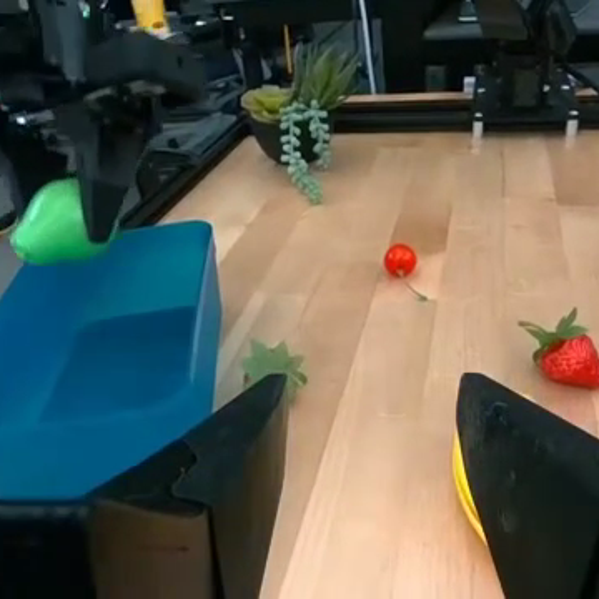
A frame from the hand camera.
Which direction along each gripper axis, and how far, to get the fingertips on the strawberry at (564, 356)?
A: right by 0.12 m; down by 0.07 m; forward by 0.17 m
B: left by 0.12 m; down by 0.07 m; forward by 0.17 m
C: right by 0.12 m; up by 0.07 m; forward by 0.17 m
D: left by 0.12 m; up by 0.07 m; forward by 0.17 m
A

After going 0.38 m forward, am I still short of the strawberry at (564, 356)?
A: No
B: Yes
A

